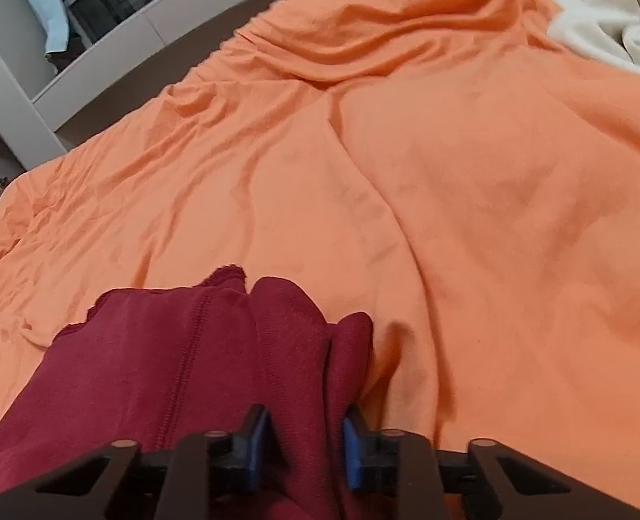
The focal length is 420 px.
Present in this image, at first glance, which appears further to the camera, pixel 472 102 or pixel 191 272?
pixel 191 272

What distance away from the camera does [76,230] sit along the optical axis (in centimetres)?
68.3

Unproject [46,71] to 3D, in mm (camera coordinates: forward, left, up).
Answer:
(1631, 1340, 1005)

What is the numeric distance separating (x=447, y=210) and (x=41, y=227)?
3.692 feet

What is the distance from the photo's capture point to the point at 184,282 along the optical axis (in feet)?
1.117

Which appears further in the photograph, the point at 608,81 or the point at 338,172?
the point at 338,172

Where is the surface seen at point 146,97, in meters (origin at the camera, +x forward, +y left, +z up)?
(1.726, 0.779, 0.775)

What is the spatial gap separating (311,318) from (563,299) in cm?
11.6

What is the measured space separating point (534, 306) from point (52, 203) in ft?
4.054

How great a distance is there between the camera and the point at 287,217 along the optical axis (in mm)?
337

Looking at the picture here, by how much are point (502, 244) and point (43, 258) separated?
32.89 inches

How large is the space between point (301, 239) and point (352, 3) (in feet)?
1.632

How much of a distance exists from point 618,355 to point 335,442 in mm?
124

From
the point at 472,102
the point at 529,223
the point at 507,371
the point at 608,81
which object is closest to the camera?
the point at 507,371

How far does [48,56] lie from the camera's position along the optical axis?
5.032 ft

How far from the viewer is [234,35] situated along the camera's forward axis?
75.8 cm

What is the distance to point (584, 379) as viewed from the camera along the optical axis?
0.466 feet

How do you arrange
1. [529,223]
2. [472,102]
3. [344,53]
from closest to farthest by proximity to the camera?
[529,223] < [472,102] < [344,53]

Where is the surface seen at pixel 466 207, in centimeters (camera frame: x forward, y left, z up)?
(22.6, -8.2, 3.1)

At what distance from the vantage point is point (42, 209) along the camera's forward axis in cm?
104.3

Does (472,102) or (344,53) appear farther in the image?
(344,53)

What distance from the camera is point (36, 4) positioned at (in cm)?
153.8

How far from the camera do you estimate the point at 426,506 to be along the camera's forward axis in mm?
61
